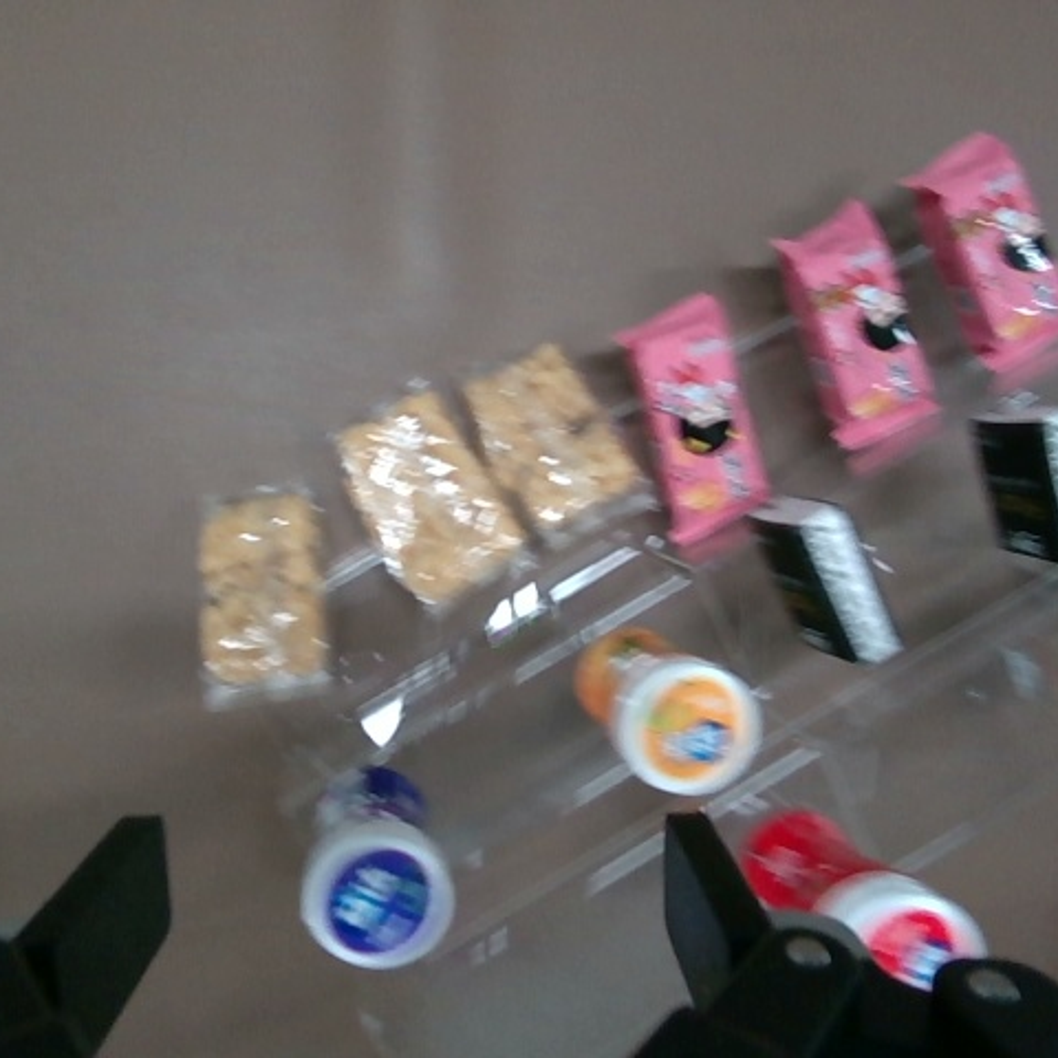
Which way, right or left in the image, would the red-lidded bottle at 878,915 be shoved if the blue-lidded bottle at 382,893 were pushed straight into it?
Answer:
right
Would a person facing the camera see the red-lidded bottle at 878,915 to the right of the blue-lidded bottle at 382,893?
Answer:
no
